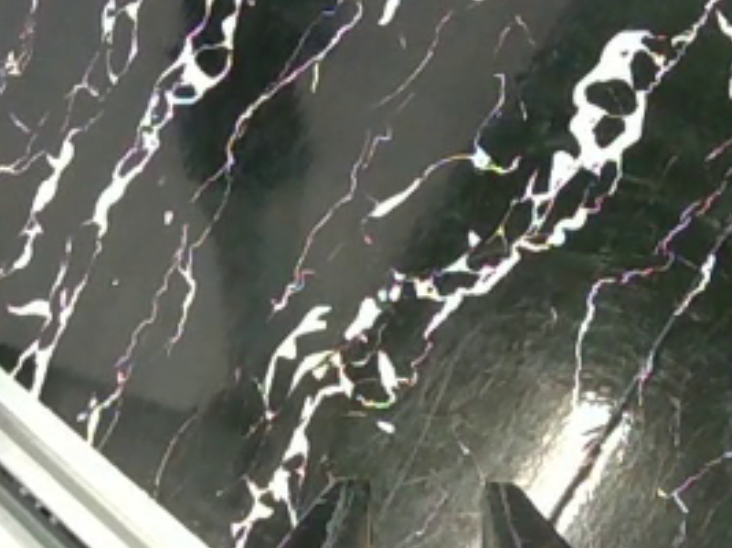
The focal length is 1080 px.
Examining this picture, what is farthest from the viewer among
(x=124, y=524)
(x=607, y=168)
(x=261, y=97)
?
(x=261, y=97)

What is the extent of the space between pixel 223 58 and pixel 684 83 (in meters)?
0.170

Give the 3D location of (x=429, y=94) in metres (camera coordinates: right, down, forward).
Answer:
(0.020, -0.057, 0.348)

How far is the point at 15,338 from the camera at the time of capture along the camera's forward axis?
0.410 meters

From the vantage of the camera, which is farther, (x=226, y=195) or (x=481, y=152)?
(x=226, y=195)

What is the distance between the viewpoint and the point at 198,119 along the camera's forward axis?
39.5cm

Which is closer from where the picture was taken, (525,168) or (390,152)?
(525,168)

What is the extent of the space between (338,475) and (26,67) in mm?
232

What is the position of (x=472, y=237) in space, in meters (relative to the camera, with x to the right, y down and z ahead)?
(0.032, -0.011, 0.324)

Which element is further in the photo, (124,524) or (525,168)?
(124,524)

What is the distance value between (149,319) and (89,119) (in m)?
0.092

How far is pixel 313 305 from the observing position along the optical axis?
13.62 inches

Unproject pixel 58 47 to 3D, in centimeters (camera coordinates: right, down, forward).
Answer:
(-12.2, -8.9, 44.5)

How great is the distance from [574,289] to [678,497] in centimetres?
6.6

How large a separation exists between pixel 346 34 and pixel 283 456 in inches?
5.66

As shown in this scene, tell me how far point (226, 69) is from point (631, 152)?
158mm

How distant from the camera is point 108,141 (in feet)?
1.362

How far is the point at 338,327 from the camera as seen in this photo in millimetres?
339

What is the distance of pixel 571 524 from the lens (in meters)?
0.283

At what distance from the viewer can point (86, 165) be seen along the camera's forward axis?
0.418 meters

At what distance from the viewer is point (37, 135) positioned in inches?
17.16

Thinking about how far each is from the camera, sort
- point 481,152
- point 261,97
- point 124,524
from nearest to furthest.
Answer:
1. point 481,152
2. point 124,524
3. point 261,97

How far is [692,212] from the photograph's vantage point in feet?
0.959
